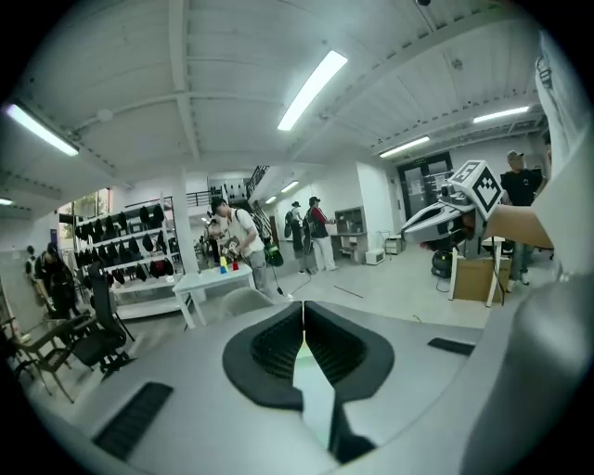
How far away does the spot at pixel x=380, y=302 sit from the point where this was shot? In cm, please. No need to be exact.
The depth is 158 cm.
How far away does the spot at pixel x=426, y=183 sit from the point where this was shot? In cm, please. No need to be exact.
The depth is 358 cm.
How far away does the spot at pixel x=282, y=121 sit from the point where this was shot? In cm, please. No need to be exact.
The depth is 150 cm.
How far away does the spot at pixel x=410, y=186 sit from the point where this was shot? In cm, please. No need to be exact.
The depth is 406 cm.
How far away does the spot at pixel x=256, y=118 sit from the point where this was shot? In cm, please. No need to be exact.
The depth is 178 cm.
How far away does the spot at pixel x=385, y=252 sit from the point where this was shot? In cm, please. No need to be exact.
The depth is 335 cm.
